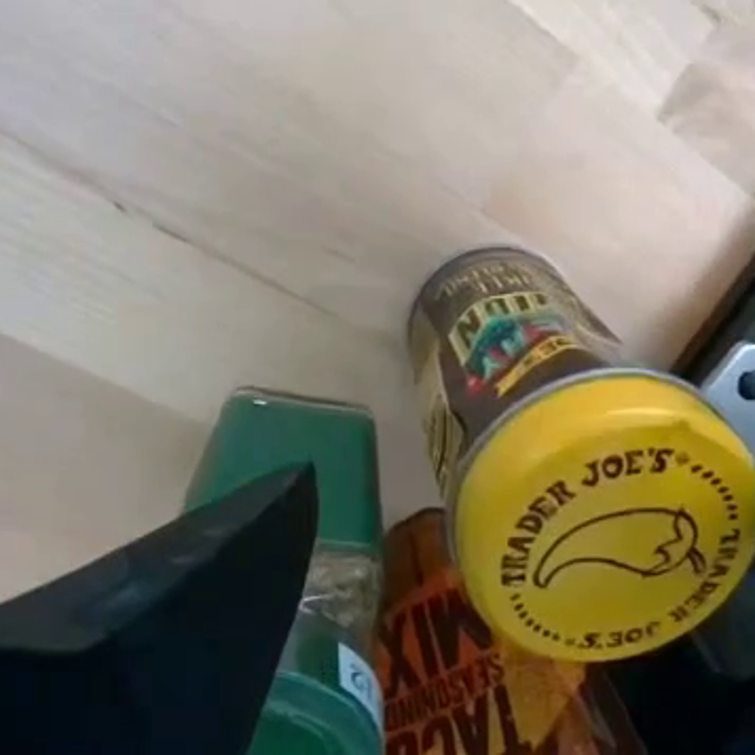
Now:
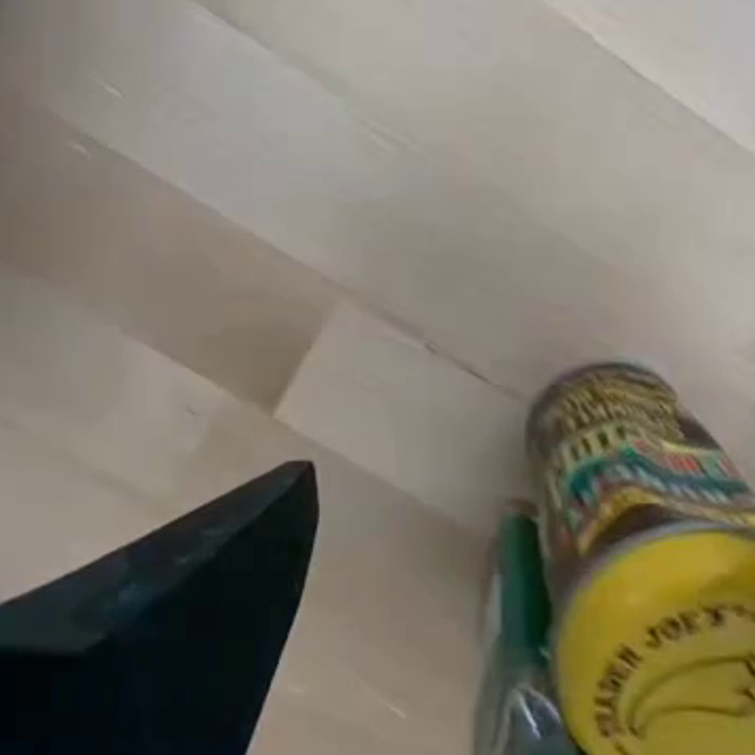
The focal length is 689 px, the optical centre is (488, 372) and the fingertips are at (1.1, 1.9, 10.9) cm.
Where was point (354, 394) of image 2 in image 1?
[26, 264]
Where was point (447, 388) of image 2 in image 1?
[150, 256]
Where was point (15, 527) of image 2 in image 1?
out of view
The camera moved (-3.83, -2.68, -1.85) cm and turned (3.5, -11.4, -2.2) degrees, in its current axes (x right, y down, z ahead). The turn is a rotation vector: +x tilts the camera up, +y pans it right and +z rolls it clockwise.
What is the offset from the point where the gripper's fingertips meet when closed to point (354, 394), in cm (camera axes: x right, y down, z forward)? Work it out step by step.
In image 1: (26, 264)
Lens distortion: small
Without the rotation = (26, 264) rotated by (-3.5, 11.4, 2.2) degrees = (209, 302)
Disparity in x = 209 - 354 = -145 px
Pixels from centre = 209 - 488 = -279 px
Depth = (focal length · move right - pixels from centre · move ahead) / disparity = (689 · (-3.83) - (-279) · (-1.85)) / (-145) = (-2638.87 - 516.15) / (-145) = -3155.02 / (-145) = 21.8 cm
Right of the camera = (x - centre x) · depth / focal length = (354 - 488) · 21.8 / 689 = -4.2 cm
Down from the camera = (y - centre y) · depth / focal length = (394 - 372) · 21.8 / 689 = 0.7 cm
From the fingertips = (right, down, depth) - fingertips = (-4.2, 0.7, 21.8) - (1.1, 1.9, 10.9) = (-5.3, -1.2, 10.9) cm
Between the fingers? no
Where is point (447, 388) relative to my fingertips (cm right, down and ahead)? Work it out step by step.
In image 1: (150, 256)
Lens distortion: small
Without the rotation = (150, 256) rotated by (-3.5, 11.4, 2.2) degrees = (312, 296)
Disparity in x = 312 - 447 = -135 px
Pixels from centre = 312 - 488 = -176 px
Depth = (focal length · move right - pixels from centre · move ahead) / disparity = (689 · (-3.83) - (-176) · (-1.85)) / (-135) = (-2638.87 - 325.6) / (-135) = -2964.47 / (-135) = 22.0 cm
Right of the camera = (x - centre x) · depth / focal length = (447 - 488) · 22.0 / 689 = -1.3 cm
Down from the camera = (y - centre y) · depth / focal length = (388 - 372) · 22.0 / 689 = 0.5 cm
From the fingertips = (right, down, depth) - fingertips = (-1.3, 0.5, 22.0) - (1.1, 1.9, 10.9) = (-2.4, -1.4, 11.1) cm
Between the fingers? no
